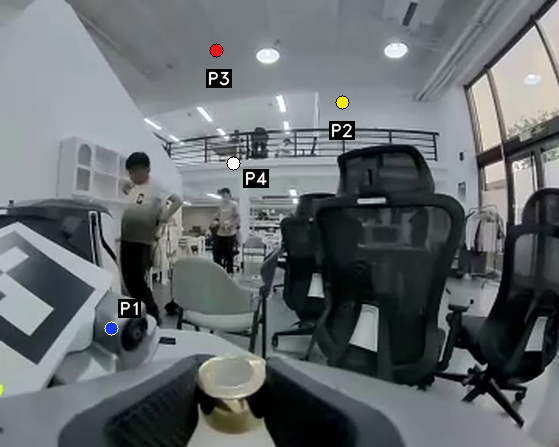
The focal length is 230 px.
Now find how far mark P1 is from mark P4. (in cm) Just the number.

600

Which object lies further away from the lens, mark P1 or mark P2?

mark P2

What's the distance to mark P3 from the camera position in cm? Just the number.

461

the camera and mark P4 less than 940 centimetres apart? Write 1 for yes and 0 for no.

1

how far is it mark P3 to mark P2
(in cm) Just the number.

316

